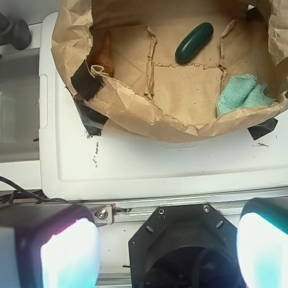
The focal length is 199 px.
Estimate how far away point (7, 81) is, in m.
0.30
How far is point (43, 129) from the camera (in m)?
0.28
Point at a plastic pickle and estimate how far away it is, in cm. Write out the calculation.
Position in the image: (194, 43)
Edges: (176, 62), (210, 24)
Apparent size = sqrt((210 - 176)^2 + (62 - 24)^2) = 51 px
Real size: about 7.3 cm
Depth = focal length * real size / apparent size = 199 * 7.3 / 51 = 28.5 cm
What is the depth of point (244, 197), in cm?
27.9
